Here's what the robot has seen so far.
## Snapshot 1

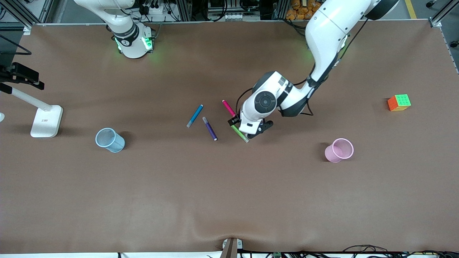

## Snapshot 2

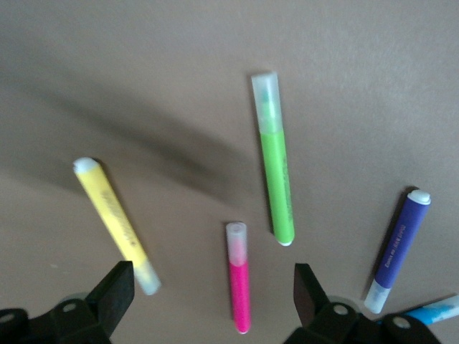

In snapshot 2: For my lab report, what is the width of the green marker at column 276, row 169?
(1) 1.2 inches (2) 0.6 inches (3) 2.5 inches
(2)
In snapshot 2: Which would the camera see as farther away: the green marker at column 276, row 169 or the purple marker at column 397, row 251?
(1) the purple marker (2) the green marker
(1)
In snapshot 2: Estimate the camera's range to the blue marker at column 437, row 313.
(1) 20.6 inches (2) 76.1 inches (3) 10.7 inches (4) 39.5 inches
(3)
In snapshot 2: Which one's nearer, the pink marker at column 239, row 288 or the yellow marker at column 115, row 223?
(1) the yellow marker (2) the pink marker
(1)
